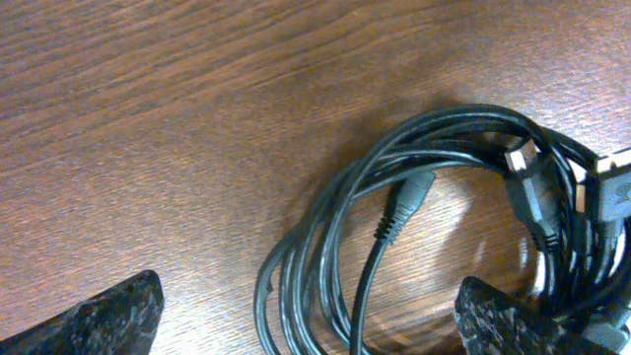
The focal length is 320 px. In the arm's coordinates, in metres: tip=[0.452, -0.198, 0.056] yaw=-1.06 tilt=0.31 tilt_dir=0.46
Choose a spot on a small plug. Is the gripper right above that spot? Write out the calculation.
Small plug: at (408, 192)
Spot straight below the gripper: (313, 236)
Error right in the image ≈ 0.043 m
Error up in the image ≈ 0.021 m
Image right, in the arm's axes = (cos(yaw), sin(yaw)) = (cos(-1.06), sin(-1.06)) = (0.489, -0.872)
Image up, in the arm's axes = (-sin(yaw), cos(yaw)) = (0.872, 0.489)
Move = error right · image right + error up · image up = 0.043 · (0.489, -0.872) + 0.021 · (0.872, 0.489) = (0.039, -0.027) m
Target = tip + move = (0.452, -0.198) + (0.039, -0.027) = (0.491, -0.225) m
Distance to move = √(0.039² + (-0.027)²) = 0.047 m
Lined up (within 0.02 m)? 0.047 ≥ 0.02, so no
